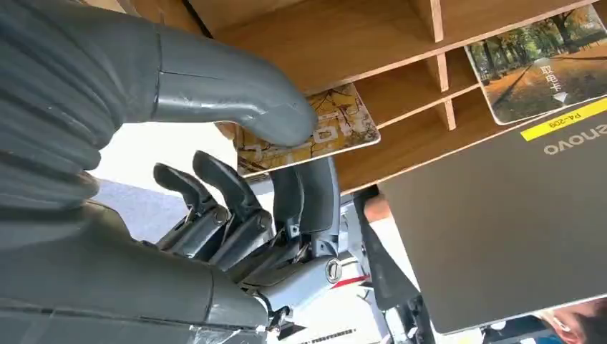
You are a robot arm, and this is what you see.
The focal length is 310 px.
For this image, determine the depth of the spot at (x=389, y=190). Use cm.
approx. 34.4 cm
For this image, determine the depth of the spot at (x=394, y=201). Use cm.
approx. 33.3 cm
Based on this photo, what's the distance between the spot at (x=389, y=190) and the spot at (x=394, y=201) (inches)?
approx. 0.6 in
